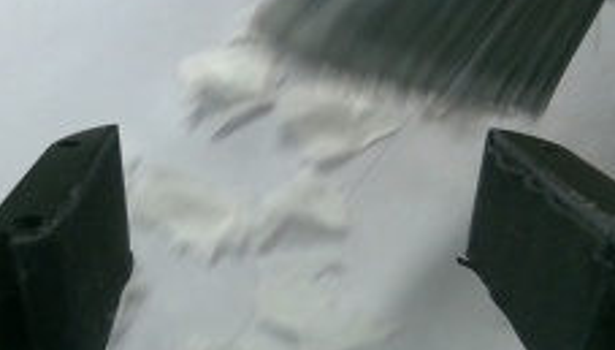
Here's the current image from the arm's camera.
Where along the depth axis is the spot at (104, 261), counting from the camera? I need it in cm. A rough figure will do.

10 cm.

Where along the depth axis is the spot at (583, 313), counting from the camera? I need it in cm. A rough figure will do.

8 cm.

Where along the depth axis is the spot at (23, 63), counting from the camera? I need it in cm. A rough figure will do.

34 cm.

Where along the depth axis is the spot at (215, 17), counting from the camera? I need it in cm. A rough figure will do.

35 cm.

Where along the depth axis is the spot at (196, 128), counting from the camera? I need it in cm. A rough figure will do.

30 cm.

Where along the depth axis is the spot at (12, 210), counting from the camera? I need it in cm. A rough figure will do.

8 cm.

